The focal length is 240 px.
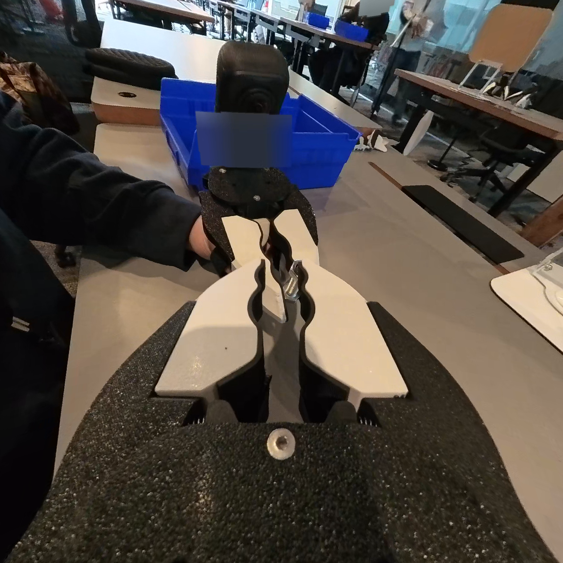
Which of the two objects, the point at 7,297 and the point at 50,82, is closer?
the point at 7,297

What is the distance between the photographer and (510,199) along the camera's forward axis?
1584mm

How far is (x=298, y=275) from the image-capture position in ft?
0.39

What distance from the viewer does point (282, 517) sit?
0.04 meters

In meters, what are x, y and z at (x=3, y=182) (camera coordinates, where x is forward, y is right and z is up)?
(0.218, -0.257, 0.091)

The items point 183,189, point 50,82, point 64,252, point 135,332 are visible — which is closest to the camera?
point 135,332

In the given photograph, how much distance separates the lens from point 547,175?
2.70 m

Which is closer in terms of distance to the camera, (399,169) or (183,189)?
(183,189)

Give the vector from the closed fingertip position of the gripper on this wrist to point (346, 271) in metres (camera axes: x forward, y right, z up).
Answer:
(0.182, 0.090, 0.003)

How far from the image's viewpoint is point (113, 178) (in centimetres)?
24.5

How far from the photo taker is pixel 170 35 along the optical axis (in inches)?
43.54

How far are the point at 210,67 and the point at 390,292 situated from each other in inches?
40.42

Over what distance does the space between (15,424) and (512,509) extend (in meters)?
0.23

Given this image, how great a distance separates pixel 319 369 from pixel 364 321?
0.090ft

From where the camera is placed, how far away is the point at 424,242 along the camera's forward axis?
0.41 meters

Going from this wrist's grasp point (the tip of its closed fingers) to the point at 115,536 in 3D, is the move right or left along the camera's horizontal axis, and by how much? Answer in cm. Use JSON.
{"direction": "left", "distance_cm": 2.6}

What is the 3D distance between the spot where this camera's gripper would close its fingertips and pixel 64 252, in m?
1.19

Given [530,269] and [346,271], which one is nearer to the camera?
[346,271]

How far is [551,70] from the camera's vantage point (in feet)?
8.91

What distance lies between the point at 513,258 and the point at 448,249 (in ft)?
0.44

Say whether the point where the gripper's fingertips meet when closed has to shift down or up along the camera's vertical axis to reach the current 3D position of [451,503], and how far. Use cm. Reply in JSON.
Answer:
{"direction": "down", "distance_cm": 4.9}

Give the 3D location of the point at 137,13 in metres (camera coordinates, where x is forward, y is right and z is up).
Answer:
(2.008, -1.223, 2.274)

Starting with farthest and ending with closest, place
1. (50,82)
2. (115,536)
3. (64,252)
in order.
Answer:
(64,252) > (50,82) > (115,536)

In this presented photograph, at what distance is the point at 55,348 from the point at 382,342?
246 millimetres

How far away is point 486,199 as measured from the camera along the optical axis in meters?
2.40

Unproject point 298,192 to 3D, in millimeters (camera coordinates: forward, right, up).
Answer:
(217, 16, 82)

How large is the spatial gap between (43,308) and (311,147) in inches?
15.09
